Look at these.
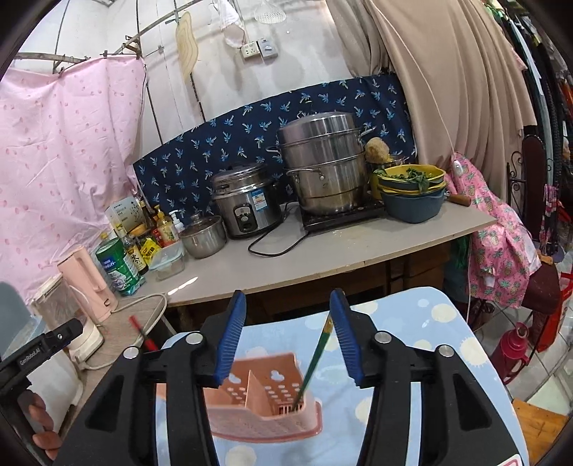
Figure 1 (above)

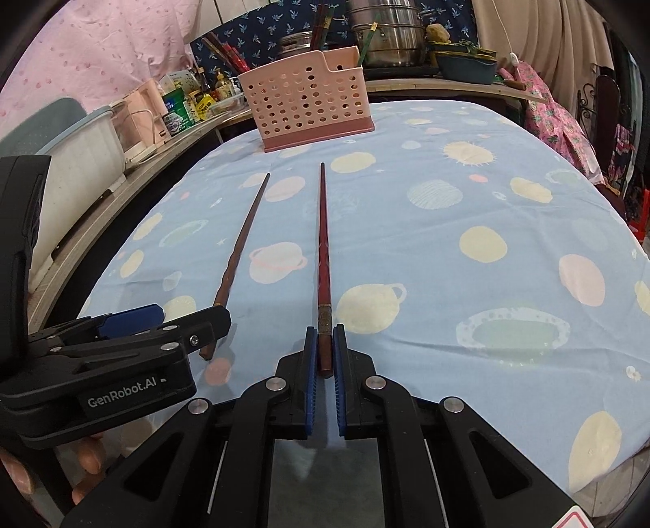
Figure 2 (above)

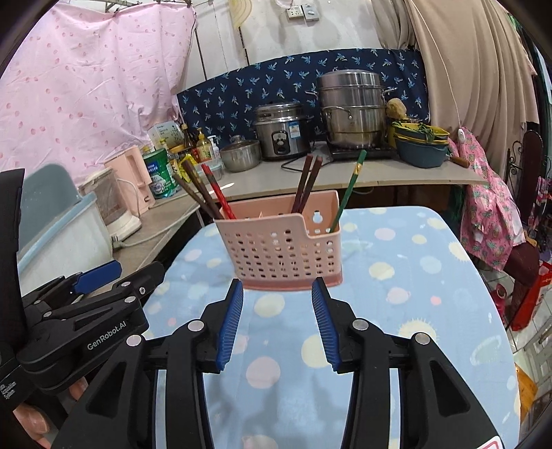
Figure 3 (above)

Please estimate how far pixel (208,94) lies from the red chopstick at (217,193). 41.1 in
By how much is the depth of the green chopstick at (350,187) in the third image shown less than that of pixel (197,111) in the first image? 26.2 in
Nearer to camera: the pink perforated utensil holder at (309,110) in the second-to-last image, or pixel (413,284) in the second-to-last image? pixel (413,284) in the second-to-last image
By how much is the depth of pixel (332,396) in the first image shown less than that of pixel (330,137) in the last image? 21.3 in
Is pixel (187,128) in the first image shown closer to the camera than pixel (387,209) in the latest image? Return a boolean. false
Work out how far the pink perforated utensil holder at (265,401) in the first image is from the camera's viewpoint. 9.3 in
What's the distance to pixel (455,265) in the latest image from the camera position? 11.7 in
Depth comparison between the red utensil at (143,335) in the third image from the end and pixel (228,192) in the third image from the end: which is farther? pixel (228,192) in the third image from the end
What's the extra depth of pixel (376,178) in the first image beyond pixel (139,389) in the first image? 27.3 in
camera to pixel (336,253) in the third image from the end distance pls 23.1 in
